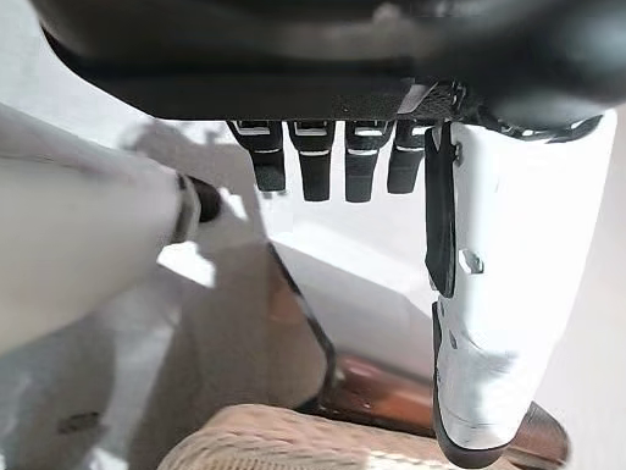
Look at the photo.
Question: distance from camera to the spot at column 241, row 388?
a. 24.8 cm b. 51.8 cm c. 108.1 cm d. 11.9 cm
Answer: b.

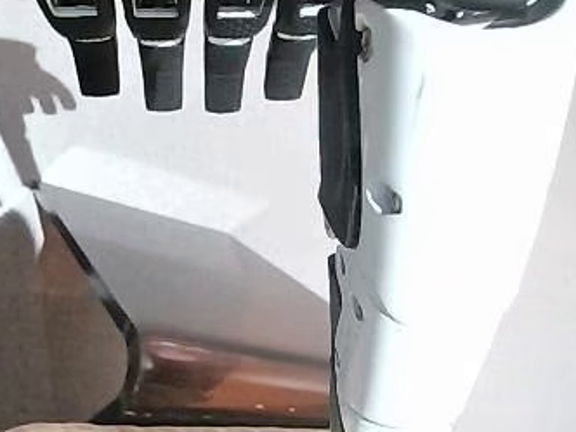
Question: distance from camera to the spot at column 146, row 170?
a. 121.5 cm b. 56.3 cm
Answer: b.

